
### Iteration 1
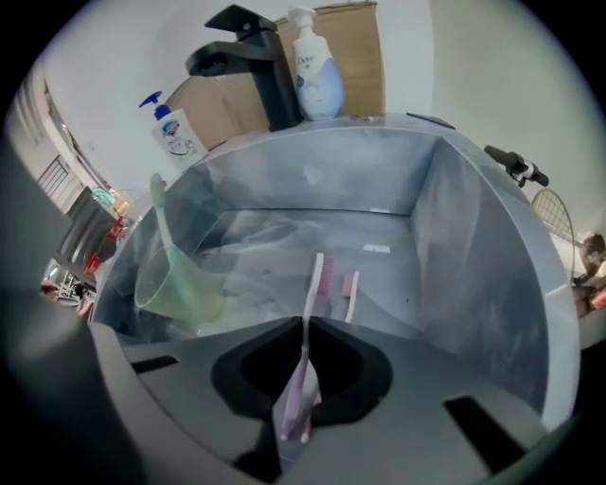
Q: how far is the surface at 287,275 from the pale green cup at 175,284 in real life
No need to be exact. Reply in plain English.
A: Straight-line distance, the pale green cup at 175,284 to the surface at 287,275: 13 centimeters.

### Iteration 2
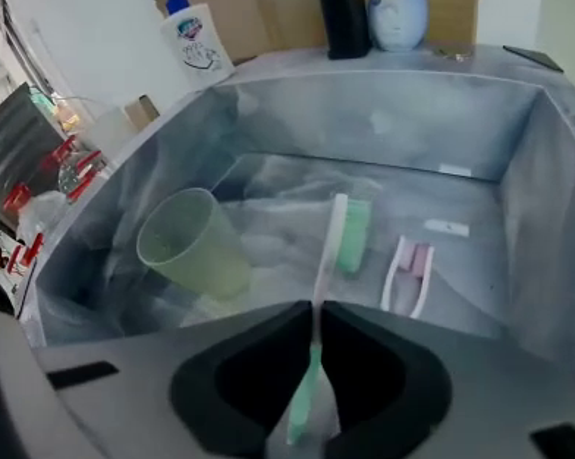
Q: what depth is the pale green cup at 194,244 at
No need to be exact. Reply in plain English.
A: The pale green cup at 194,244 lies at roughly 16 centimeters from the camera.
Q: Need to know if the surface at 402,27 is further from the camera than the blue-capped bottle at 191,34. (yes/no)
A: no
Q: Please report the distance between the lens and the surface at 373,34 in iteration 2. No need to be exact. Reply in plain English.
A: Relative to the camera, the surface at 373,34 in iteration 2 sits at a depth of 18 centimeters.
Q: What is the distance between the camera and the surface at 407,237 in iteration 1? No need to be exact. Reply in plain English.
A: Measured from the camera, the surface at 407,237 in iteration 1 is 18 centimeters away.
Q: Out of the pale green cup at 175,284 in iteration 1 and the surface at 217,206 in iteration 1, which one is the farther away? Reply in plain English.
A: Between the surface at 217,206 in iteration 1 and the pale green cup at 175,284 in iteration 1, the one that lies farther from the camera is the surface at 217,206 in iteration 1.
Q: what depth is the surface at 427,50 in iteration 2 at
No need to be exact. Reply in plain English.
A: The surface at 427,50 in iteration 2 lies at roughly 17 centimeters from the camera.
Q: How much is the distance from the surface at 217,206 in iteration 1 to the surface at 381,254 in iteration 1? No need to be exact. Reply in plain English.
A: The distance of the surface at 217,206 in iteration 1 from the surface at 381,254 in iteration 1 is about 36 centimeters.
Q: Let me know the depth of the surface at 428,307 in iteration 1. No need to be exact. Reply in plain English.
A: Along the camera's viewing axis, the surface at 428,307 in iteration 1 is 12 centimeters out.
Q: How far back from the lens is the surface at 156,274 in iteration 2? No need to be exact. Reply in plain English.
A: Seen from the camera, the surface at 156,274 in iteration 2 lies at a depth of 28 centimeters.
